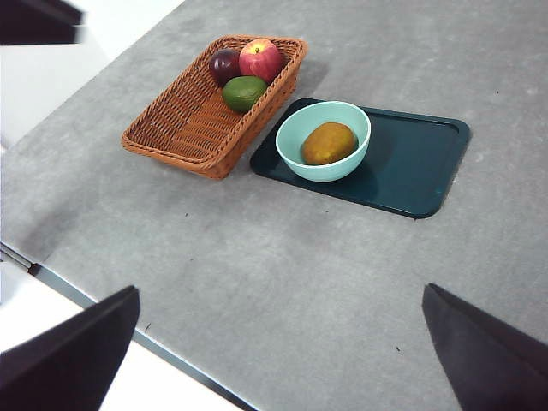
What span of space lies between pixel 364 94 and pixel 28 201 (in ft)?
1.897

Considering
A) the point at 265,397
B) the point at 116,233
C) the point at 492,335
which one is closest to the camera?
the point at 492,335

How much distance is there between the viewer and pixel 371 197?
1.549 feet

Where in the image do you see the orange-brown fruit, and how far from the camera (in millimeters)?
[328,144], 482 millimeters

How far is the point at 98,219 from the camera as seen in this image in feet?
1.901

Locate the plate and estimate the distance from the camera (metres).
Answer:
(411, 163), 0.488 metres

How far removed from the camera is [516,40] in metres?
0.583

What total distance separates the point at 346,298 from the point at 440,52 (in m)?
0.438

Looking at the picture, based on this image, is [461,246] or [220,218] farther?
[220,218]

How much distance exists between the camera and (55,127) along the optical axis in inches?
30.76

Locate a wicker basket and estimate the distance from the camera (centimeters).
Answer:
(185, 129), 64.4 centimeters

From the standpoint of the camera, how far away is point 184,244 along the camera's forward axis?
50.7 centimetres

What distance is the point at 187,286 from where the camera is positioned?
0.465 meters

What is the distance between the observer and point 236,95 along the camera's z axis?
0.595 m

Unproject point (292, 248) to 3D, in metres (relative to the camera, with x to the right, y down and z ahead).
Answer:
(0.014, 0.053, 0.461)

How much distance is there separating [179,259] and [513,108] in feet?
1.557

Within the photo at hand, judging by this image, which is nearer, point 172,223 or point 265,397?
point 265,397

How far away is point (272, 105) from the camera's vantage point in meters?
0.598

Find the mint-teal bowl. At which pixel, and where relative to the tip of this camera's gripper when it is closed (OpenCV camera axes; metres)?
(346,168), offset (0.075, -0.072, 0.325)

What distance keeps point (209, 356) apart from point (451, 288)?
257 mm

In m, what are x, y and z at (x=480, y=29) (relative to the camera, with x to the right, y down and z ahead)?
(0.320, -0.281, 0.622)
